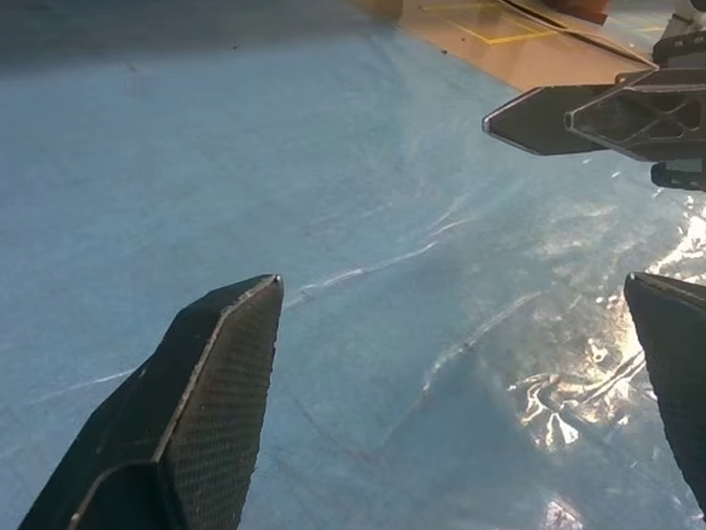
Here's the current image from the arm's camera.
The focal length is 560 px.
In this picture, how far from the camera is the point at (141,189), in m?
0.289 metres.
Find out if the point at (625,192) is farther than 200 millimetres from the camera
Yes.
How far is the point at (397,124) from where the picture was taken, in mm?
417 millimetres.
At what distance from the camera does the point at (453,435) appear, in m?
0.214 metres.
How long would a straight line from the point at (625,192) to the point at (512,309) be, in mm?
202 millimetres.
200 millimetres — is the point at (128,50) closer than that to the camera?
No.
